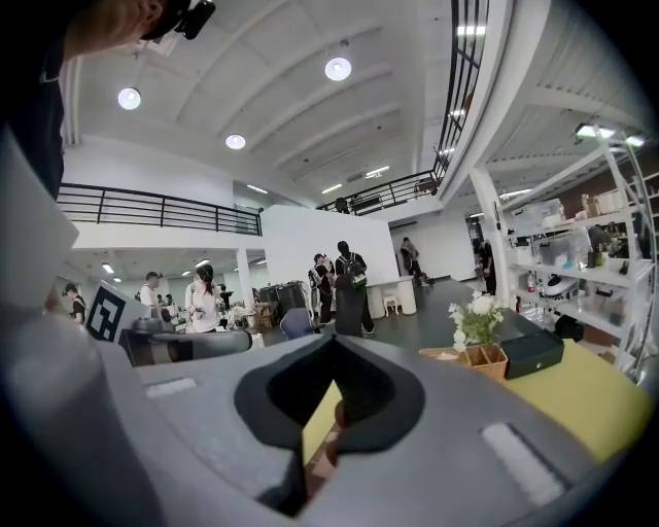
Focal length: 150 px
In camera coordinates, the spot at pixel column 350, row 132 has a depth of 4.86 meters.
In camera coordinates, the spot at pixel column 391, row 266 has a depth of 3.32 meters.
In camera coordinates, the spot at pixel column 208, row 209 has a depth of 3.68 meters.
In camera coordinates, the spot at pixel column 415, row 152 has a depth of 5.15 meters.
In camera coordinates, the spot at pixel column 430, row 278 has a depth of 4.98 meters.
